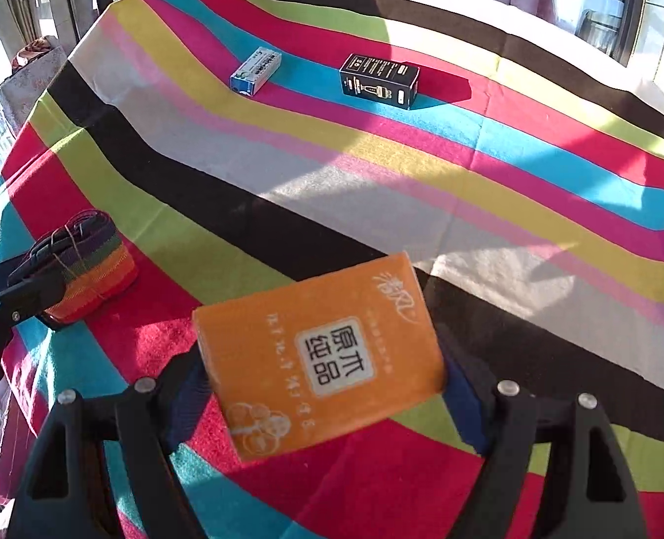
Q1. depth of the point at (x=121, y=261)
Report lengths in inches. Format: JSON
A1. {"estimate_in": 6.0}

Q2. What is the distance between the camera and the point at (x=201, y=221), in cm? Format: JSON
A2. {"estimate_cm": 20.0}

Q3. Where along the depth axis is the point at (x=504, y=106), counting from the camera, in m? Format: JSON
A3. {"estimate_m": 0.278}

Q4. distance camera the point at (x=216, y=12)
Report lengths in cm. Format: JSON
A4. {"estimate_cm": 29.9}

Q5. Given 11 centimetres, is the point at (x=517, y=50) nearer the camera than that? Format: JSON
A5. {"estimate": false}

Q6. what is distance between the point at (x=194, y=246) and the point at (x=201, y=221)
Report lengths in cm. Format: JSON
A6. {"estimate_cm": 2.3}

